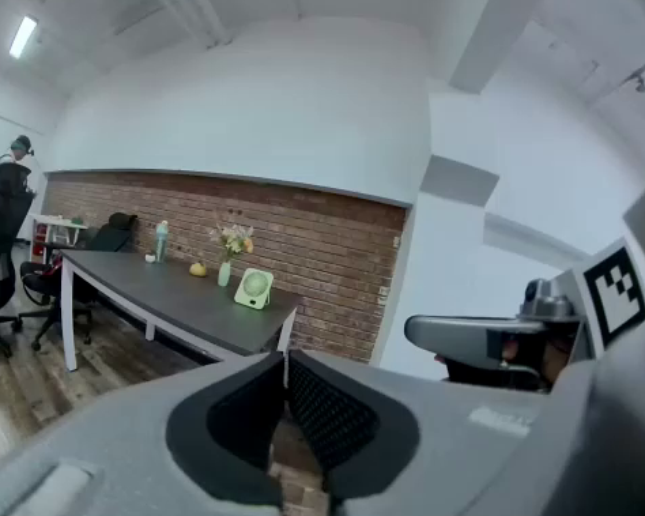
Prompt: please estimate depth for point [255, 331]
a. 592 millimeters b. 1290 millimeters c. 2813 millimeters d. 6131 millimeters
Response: a. 592 millimeters

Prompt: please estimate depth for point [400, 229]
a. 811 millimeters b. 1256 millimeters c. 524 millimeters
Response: b. 1256 millimeters

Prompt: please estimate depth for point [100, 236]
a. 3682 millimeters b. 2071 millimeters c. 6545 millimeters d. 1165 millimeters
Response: d. 1165 millimeters

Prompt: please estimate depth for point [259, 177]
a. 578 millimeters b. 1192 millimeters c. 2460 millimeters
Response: b. 1192 millimeters

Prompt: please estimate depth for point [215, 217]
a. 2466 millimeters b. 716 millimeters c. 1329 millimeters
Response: c. 1329 millimeters

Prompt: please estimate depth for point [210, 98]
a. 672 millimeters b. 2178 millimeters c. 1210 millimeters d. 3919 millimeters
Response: c. 1210 millimeters

